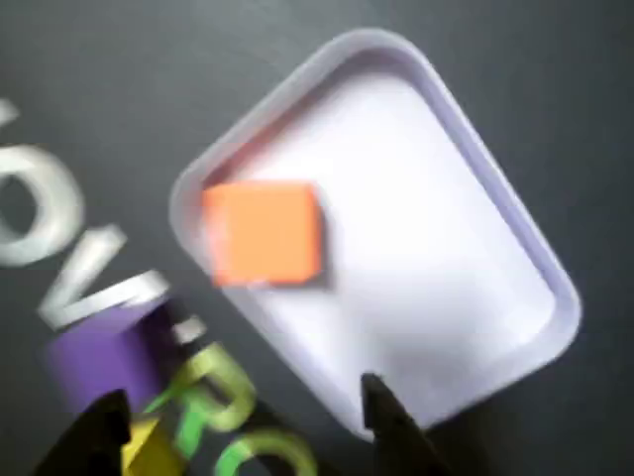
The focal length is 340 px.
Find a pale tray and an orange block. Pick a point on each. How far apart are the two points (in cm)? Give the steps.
Pale tray: at (437, 259), depth ≈ 10.9 cm
Orange block: at (264, 232), depth ≈ 8.6 cm
Gap across the image ≈ 5.2 cm
Depth gap = 10.9 - 8.6 = 2.3 cm
Total distance = sqrt(gap across the image^2 + depth gap^2) = sqrt(5.2^2 + 2.3^2) = 5.7 cm
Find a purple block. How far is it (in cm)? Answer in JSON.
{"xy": [104, 352], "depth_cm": 9.7}
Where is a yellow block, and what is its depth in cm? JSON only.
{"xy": [155, 450], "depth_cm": 12.6}
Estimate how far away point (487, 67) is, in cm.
9.3
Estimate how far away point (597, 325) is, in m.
0.11
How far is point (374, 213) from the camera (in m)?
0.11
